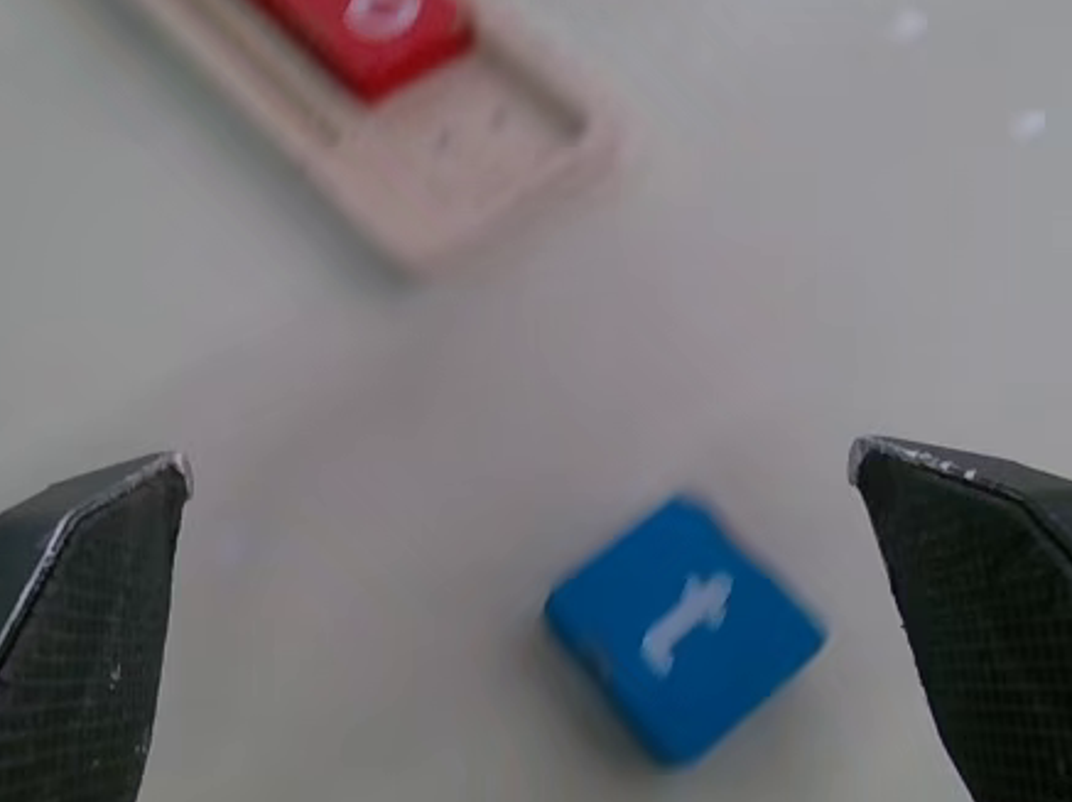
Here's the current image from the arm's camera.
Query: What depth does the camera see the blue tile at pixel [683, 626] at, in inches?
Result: 5.1 in.
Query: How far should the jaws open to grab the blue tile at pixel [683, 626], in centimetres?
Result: 2.7 cm.
